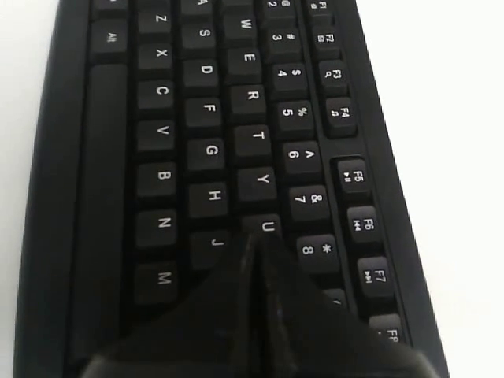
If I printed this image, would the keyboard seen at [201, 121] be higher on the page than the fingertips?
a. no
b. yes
b.
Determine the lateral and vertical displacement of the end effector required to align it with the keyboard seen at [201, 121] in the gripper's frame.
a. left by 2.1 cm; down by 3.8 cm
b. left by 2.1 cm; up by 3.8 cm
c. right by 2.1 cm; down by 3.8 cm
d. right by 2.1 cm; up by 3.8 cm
b.
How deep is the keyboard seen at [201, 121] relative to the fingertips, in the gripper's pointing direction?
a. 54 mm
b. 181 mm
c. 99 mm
a.
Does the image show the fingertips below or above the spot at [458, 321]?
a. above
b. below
a.
